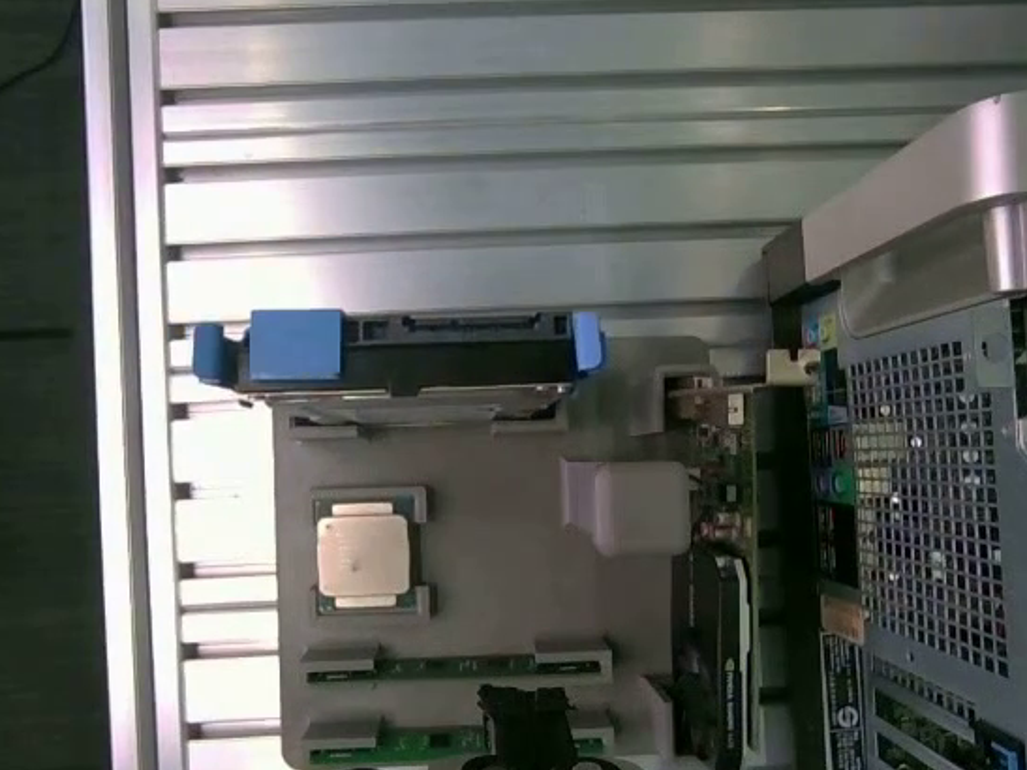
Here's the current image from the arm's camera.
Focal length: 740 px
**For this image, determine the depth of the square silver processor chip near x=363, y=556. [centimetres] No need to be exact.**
35 cm from the camera.

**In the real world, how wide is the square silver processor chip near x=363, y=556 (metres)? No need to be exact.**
Something like 0.04 m.

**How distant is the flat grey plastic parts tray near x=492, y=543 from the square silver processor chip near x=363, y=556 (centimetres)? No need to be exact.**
Around 6 cm.

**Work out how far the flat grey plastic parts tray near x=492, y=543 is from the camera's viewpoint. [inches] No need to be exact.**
That's 14 in.

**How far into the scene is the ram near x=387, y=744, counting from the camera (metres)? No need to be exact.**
Around 0.35 m.

